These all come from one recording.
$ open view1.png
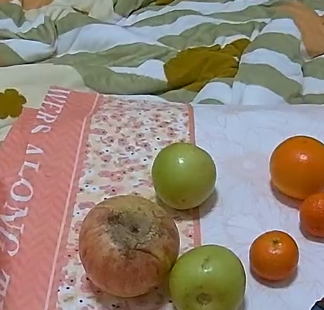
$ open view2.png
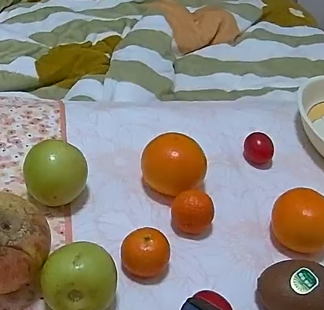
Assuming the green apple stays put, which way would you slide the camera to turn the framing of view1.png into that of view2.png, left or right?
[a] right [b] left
a

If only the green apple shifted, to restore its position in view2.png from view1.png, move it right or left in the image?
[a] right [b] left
b

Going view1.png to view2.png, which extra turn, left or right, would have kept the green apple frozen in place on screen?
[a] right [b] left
b

